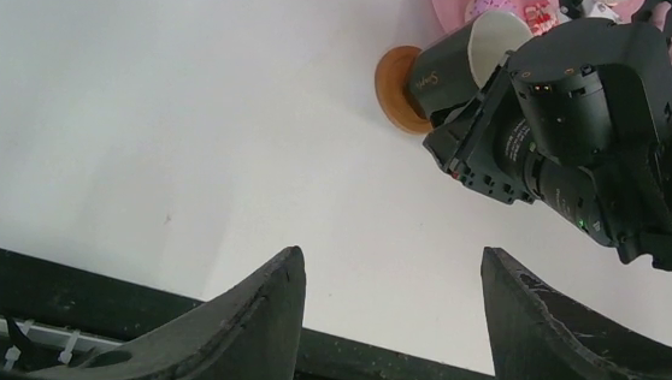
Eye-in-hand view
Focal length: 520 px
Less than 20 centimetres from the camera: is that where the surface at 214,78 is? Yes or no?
No
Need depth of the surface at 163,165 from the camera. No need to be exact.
Depth: 40 centimetres.
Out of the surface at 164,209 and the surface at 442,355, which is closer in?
The surface at 164,209, it seems.
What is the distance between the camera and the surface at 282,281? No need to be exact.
It's about 12 centimetres away.
